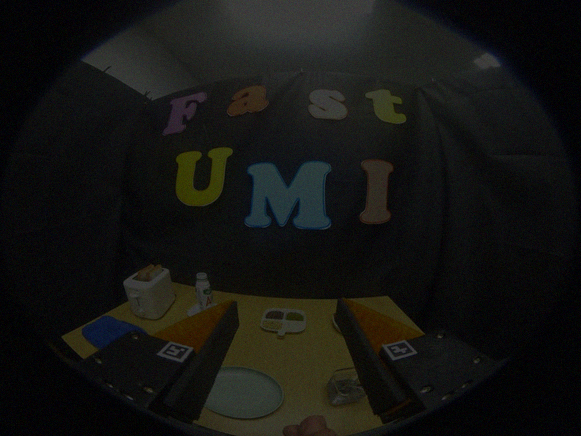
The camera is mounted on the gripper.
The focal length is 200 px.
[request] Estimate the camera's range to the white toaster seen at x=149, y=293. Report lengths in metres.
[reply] 0.503 m
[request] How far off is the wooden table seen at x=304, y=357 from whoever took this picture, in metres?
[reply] 0.425 m
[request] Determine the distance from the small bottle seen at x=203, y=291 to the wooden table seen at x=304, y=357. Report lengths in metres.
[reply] 0.416 m
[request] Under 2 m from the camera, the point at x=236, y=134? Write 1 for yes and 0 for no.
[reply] 1
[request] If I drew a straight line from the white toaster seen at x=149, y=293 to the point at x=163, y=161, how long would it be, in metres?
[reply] 0.787 m
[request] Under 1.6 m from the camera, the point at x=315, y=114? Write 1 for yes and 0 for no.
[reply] 1
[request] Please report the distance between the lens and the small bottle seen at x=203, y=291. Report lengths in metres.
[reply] 0.598 m
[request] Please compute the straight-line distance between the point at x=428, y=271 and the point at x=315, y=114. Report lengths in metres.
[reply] 1.024 m
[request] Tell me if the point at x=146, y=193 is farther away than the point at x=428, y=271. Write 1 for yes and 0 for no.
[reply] 1
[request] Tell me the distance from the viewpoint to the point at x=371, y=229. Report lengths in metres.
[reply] 0.802 m
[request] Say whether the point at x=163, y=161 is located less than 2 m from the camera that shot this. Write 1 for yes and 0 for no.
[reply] 1
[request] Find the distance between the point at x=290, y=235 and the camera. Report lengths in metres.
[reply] 0.827 m
